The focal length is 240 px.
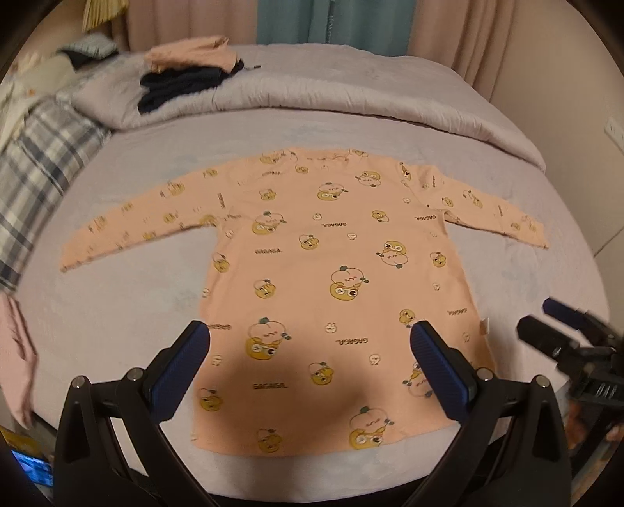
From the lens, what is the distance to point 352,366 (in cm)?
19.5

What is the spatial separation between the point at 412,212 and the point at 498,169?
337 millimetres

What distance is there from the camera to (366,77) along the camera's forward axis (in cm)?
51.7

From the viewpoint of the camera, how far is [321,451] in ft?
0.49

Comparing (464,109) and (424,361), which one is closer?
(424,361)

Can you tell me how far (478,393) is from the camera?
0.06m

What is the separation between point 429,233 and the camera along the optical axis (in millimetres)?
287

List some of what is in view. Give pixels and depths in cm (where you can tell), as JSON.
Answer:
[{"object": "pale lilac bed sheet", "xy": [129, 312], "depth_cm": 20.0}, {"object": "plaid blanket", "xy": [35, 164]}, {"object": "folded peach garment", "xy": [191, 54]}, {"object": "rolled grey quilt", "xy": [351, 97], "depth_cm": 42.8}, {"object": "dark navy garment", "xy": [175, 88], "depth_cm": 40.3}]

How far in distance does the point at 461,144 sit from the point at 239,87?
53.0cm

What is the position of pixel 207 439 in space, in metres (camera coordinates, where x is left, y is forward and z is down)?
(0.091, 0.144, 0.160)

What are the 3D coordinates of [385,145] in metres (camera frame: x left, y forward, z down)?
(-0.135, 0.401, -0.204)

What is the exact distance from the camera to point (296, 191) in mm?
314

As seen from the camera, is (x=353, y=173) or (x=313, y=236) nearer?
(x=313, y=236)

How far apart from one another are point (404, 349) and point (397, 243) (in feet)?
0.41

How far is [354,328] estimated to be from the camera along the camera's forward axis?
0.708 feet

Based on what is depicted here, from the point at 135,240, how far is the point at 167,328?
0.460 ft

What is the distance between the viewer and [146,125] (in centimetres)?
43.7

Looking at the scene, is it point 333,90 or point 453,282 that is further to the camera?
point 333,90
